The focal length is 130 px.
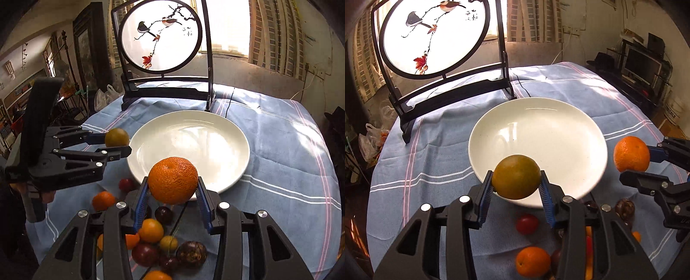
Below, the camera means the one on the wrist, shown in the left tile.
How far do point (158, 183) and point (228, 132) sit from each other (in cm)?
25.2

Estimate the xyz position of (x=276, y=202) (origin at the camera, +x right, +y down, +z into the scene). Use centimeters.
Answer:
(18.8, 10.1, 17.1)

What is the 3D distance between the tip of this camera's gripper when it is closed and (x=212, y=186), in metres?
0.109

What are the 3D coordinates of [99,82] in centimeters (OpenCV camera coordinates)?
(-87.7, -75.7, 126.9)

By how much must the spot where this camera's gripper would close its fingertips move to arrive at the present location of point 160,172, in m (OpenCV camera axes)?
(-0.011, -0.016, -0.028)

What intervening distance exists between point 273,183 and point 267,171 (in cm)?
3.2

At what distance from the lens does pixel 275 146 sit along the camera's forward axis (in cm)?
26.5

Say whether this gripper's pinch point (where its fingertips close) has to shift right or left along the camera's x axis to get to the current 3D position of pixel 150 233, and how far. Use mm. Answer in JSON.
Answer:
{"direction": "left", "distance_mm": 31}

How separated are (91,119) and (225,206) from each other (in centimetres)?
56.7

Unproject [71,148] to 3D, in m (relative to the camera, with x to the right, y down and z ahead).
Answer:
(-0.350, 0.005, 0.359)

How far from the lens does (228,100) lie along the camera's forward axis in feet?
1.517

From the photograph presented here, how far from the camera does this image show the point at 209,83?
1.209ft

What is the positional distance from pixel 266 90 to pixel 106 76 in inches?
65.83

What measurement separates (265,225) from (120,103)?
62.3 cm

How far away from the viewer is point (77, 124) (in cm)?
194.2

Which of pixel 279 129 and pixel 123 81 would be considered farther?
pixel 123 81

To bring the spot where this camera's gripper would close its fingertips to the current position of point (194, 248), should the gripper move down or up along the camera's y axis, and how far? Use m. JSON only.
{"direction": "down", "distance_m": 0.098}

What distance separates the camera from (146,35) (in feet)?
1.055

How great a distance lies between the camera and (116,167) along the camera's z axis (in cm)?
27.8

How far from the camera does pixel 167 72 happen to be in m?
0.408

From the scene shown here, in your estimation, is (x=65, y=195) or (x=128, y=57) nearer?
(x=65, y=195)

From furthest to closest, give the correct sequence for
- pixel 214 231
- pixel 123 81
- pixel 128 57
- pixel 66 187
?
pixel 123 81 > pixel 128 57 > pixel 66 187 > pixel 214 231

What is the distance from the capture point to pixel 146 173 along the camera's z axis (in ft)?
0.817

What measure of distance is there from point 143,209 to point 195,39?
0.437 meters

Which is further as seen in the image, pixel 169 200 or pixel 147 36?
pixel 147 36

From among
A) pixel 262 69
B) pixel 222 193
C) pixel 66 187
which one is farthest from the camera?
pixel 262 69

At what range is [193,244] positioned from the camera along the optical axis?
5.60 inches
